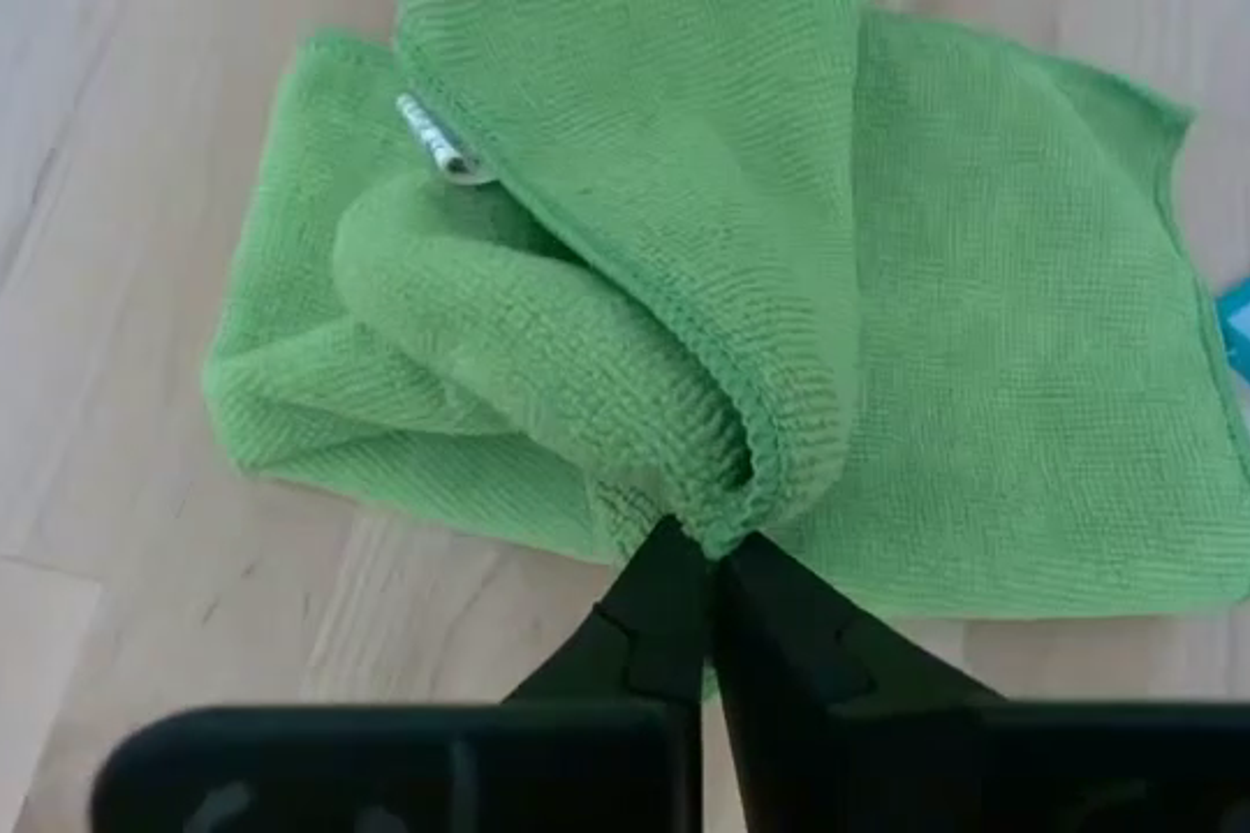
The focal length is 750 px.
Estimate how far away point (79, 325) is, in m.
0.17
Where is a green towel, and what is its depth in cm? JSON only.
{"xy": [806, 311], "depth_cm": 11.2}
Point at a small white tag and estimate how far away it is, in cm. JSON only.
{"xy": [461, 170], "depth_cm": 12.9}
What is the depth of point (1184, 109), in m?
0.19
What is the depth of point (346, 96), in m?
0.17
